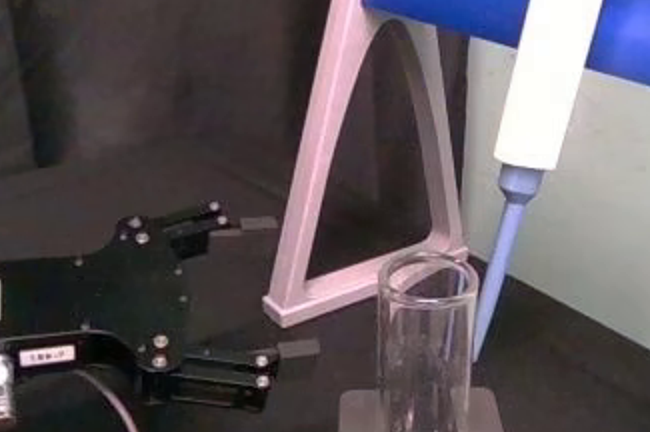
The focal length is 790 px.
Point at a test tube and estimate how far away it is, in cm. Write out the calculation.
Location: (427, 287)
Edge pixels: (383, 414), (467, 414)
Size in pixels = 467 − 383 = 84 px
Physical size ≈ 1.5 cm
Depth = focal length × physical size ÷ size in pixels = 790 × 1.5 ÷ 84 = 14.1 cm
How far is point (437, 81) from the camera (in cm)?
52.4
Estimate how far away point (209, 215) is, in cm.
38.6
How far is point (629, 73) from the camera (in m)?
0.331
